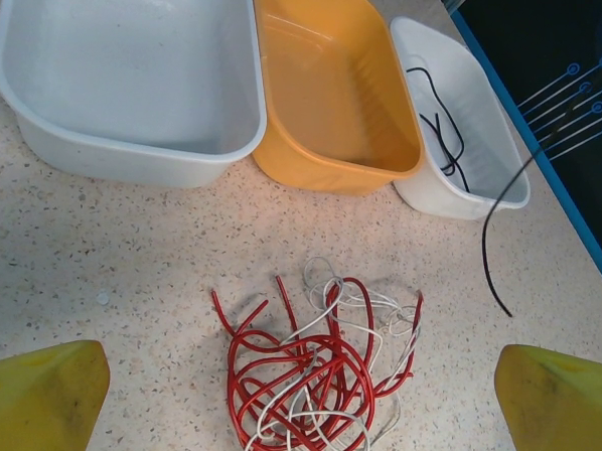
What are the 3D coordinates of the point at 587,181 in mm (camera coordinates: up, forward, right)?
(70, 631, 461)

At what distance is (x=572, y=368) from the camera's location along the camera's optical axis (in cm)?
7.7

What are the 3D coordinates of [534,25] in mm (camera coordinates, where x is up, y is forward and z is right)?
(337, 655, 393)

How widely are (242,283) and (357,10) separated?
13.22 inches

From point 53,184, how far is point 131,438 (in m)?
0.166

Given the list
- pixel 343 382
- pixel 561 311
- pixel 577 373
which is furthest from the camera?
pixel 561 311

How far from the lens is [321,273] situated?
1.092ft

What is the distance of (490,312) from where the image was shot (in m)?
0.420

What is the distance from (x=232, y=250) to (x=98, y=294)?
9.7 cm

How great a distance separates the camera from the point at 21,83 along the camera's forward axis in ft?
0.792

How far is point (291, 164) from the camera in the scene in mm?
307

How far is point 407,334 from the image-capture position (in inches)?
13.81

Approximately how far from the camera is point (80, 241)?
24.9 cm

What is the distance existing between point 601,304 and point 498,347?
0.832 feet

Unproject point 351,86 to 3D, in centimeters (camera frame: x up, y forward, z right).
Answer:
(16.0, 44.9, 5.8)

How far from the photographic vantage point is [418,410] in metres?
0.324

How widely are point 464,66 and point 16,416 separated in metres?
0.574

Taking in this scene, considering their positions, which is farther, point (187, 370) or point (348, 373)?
point (348, 373)

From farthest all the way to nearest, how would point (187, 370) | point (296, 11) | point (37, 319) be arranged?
point (296, 11), point (187, 370), point (37, 319)

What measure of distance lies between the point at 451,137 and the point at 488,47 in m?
0.332

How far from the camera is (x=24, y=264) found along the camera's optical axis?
229 mm

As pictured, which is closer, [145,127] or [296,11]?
[145,127]
